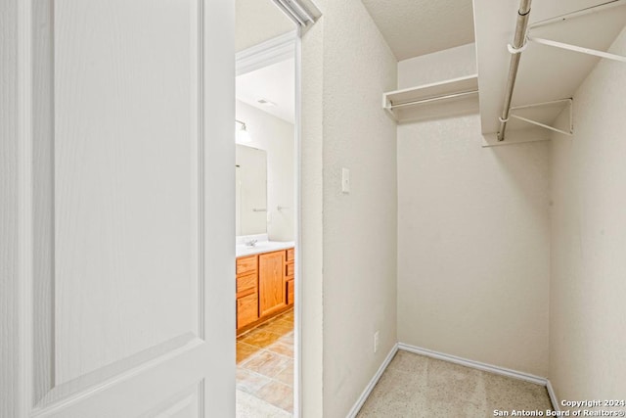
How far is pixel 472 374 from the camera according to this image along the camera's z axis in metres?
2.10

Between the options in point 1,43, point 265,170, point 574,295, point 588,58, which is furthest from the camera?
point 265,170

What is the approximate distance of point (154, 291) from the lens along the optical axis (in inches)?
26.3

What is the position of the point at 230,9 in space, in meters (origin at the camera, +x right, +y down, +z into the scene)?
(-0.24, -0.58, 0.85)

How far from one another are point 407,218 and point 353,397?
1.39 meters

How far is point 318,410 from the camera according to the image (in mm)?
1398

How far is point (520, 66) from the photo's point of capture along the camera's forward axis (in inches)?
43.0

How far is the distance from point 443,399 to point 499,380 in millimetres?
538

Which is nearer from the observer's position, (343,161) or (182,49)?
(182,49)

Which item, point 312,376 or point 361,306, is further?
point 361,306

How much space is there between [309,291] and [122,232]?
975mm

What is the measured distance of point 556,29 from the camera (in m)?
0.87

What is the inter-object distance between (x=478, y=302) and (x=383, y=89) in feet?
5.76

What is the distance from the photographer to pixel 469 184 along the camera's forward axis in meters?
2.22

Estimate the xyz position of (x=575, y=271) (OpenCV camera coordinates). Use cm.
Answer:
(127, 30, 140)

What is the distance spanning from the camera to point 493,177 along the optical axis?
214cm

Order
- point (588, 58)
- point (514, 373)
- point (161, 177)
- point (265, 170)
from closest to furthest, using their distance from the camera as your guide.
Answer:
point (161, 177) → point (588, 58) → point (514, 373) → point (265, 170)

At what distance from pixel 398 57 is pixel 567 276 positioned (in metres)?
1.96

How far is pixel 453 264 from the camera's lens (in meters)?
2.28

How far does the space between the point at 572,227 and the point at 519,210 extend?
24.3 inches

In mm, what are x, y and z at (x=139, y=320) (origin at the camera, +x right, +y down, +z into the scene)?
(-382, 245, 641)

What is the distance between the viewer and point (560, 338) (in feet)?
5.46

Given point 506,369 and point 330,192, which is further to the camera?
point 506,369
